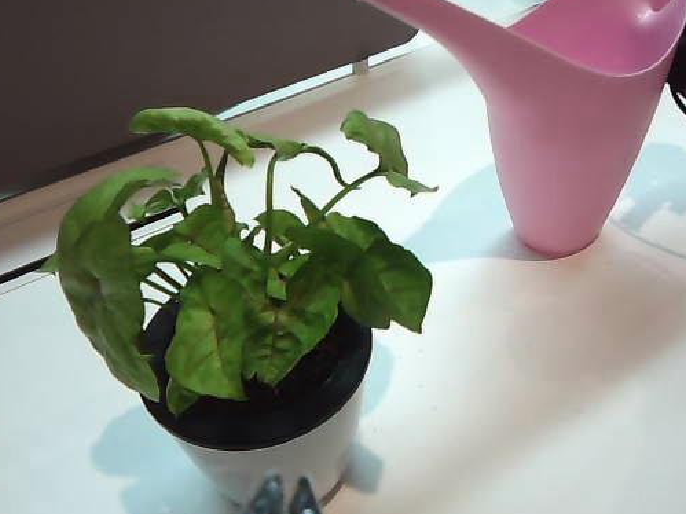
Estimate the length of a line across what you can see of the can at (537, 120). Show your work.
Physical size ≈ 20.6 cm
Edges: (530, 11), (546, 254)
Size in pixels = sqrt((546 - 530)^2 + (254 - 11)^2) = 244 px
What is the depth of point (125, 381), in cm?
23.5
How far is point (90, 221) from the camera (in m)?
0.21
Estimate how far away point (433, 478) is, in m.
0.42
